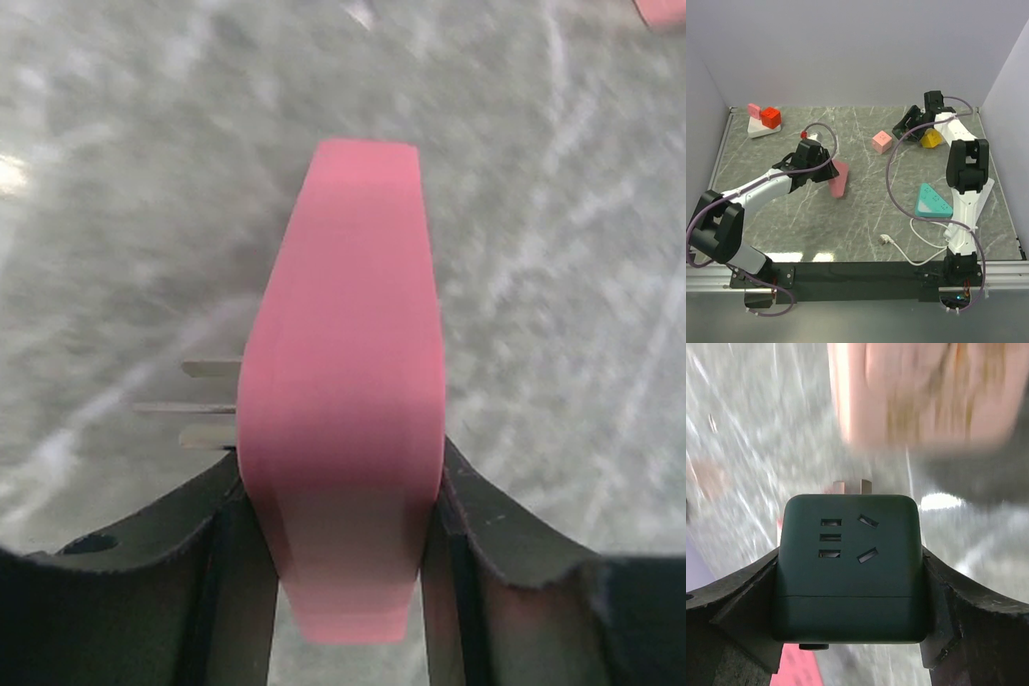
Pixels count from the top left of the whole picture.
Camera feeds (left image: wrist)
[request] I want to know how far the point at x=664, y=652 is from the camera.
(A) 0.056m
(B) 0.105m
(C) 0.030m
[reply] C
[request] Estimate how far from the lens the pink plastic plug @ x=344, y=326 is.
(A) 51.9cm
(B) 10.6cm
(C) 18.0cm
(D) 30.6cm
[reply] B
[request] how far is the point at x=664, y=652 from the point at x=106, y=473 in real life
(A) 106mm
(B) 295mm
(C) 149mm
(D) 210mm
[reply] D
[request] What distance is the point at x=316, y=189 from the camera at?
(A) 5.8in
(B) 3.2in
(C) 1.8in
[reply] A
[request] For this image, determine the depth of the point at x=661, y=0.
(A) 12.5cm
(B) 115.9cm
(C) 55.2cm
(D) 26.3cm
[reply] D
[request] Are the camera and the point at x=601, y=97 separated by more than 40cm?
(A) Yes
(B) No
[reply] B
